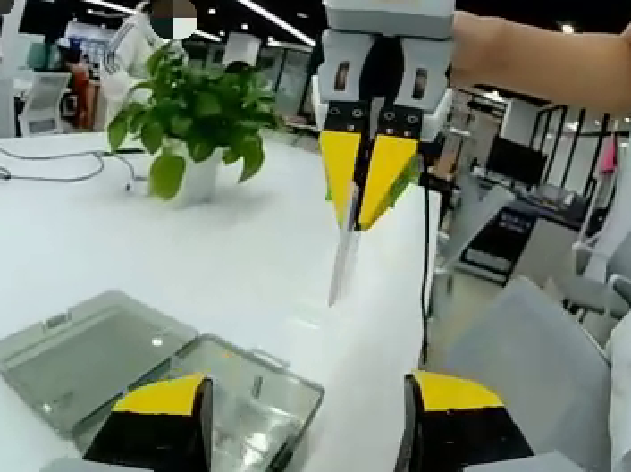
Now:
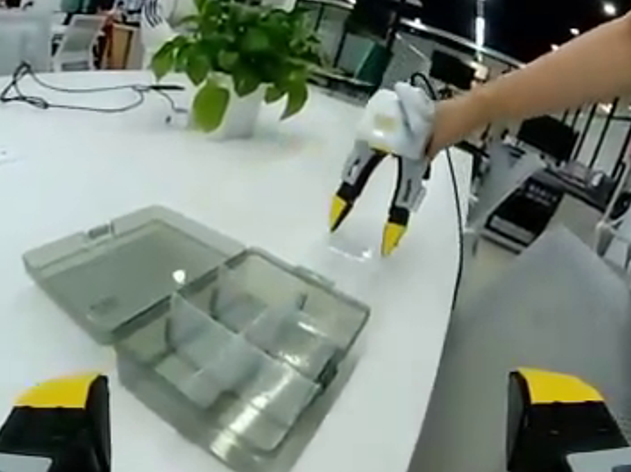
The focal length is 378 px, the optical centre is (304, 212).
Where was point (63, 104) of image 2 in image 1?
[25, 175]
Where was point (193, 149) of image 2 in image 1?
[153, 219]
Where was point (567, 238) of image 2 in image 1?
[536, 296]
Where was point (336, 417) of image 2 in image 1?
out of view
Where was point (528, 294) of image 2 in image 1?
[491, 354]
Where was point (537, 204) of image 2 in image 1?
[511, 232]
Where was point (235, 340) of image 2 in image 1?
hidden
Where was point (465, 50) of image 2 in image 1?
hidden
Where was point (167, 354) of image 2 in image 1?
hidden
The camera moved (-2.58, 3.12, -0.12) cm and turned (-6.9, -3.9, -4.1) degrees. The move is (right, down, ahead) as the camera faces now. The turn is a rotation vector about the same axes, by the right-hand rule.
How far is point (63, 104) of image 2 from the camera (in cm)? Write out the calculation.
In image 1: (25, 175)
Lens distortion: too large to triangulate
Depth ~ 67.5 cm
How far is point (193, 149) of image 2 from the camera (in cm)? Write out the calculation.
In image 1: (153, 219)
Lens distortion: too large to triangulate
Depth ~ 64.1 cm
